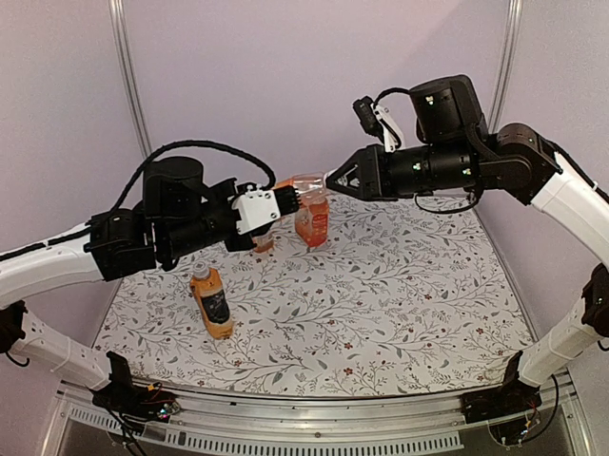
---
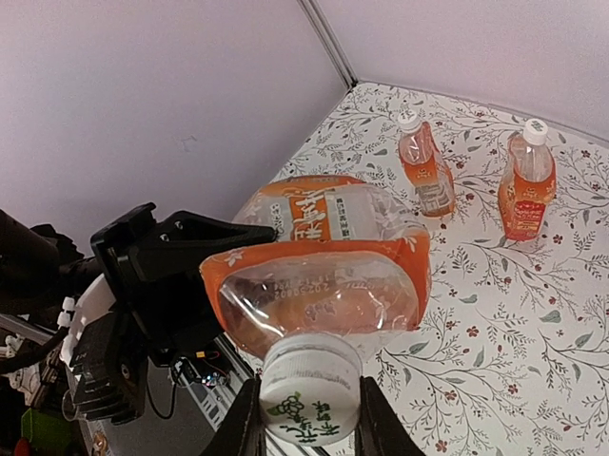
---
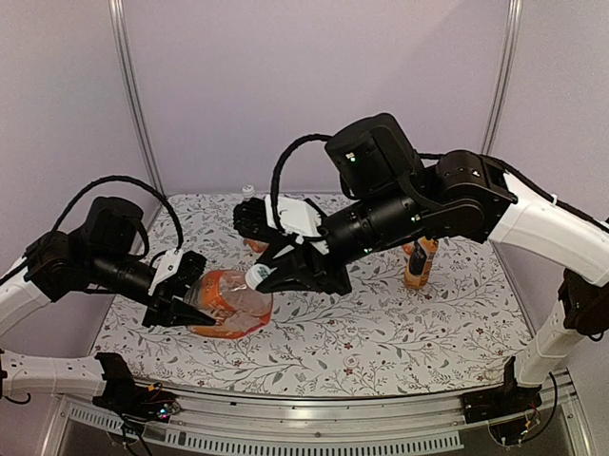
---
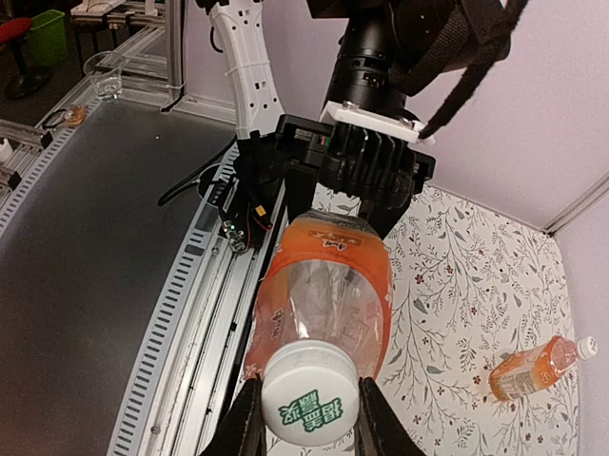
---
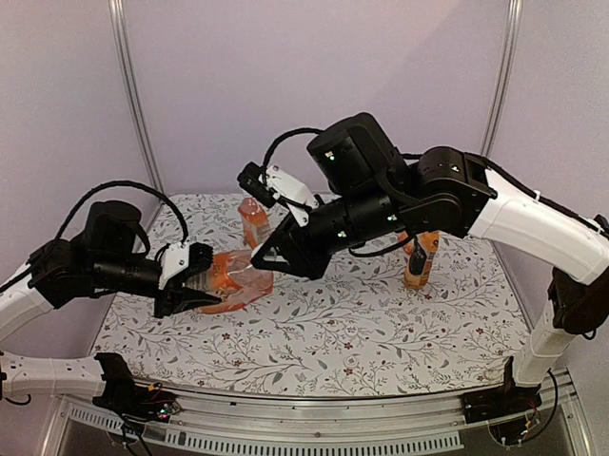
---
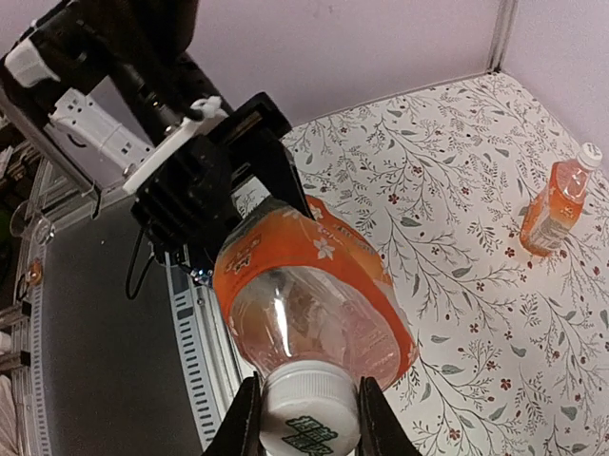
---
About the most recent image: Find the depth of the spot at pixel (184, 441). 364 mm
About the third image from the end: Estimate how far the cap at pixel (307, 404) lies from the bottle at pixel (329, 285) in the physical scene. 49 mm
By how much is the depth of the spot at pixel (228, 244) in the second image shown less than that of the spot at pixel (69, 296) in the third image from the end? 211 mm
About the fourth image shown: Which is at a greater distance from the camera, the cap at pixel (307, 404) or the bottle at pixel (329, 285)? The bottle
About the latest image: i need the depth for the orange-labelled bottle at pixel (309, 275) 120 mm
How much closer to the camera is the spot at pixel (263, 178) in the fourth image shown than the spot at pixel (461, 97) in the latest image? 171 mm
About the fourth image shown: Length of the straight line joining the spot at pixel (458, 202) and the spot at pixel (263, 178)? 454 mm
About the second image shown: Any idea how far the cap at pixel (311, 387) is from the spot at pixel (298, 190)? 139 mm
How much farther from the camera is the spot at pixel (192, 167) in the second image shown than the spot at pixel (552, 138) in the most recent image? 175 mm
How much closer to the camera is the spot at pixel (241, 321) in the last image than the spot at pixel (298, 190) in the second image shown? 78 mm
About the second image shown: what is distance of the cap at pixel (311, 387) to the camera 75 mm
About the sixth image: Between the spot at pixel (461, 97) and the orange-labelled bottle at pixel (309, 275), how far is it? 660 mm
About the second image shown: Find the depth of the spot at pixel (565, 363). 312 mm
